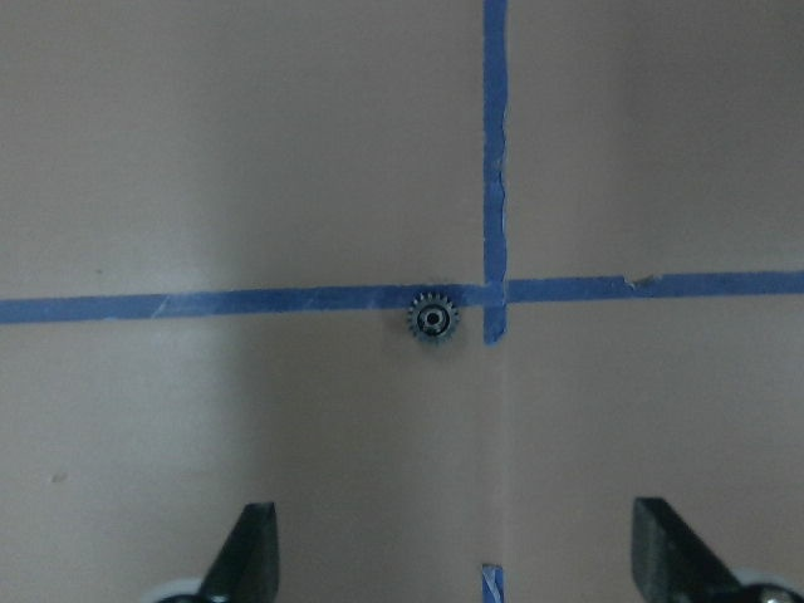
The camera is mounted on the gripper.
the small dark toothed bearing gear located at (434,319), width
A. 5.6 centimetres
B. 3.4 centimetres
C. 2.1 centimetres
C
